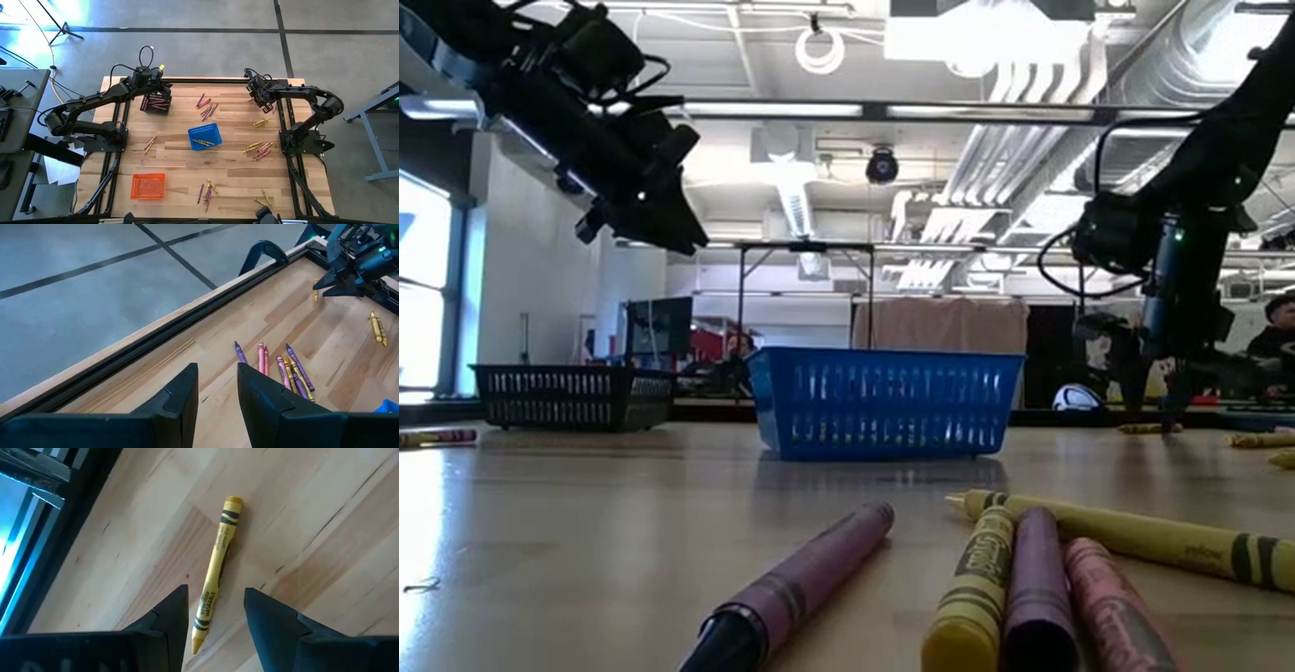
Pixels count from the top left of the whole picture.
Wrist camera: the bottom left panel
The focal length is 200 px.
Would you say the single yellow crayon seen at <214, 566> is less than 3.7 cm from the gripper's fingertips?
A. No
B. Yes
B.
